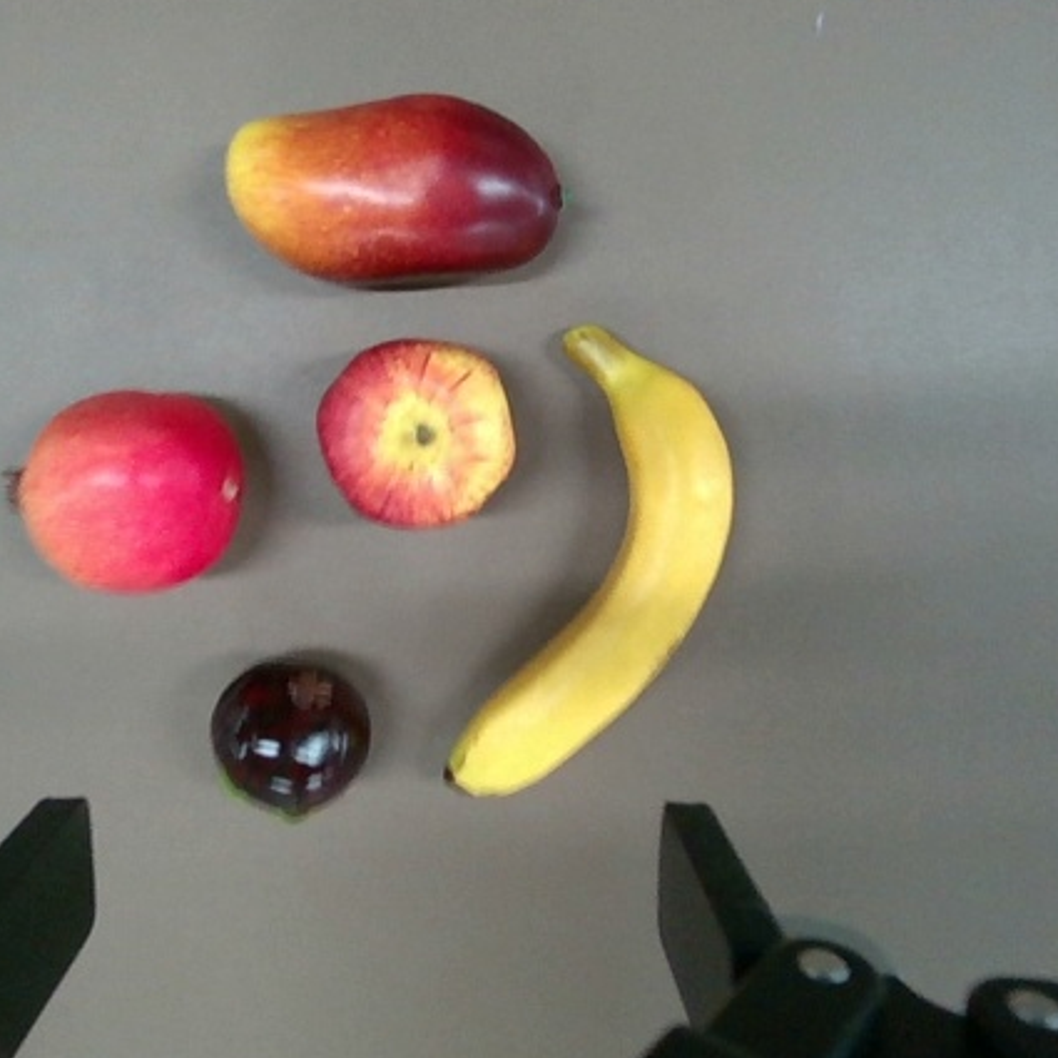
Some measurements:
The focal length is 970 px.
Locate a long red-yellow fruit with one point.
(394, 187)
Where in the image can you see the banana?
(616, 581)
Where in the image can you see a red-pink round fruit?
(130, 489)
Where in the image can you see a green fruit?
This photo doesn't show any green fruit.
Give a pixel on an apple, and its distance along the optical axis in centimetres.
(416, 431), 33 cm
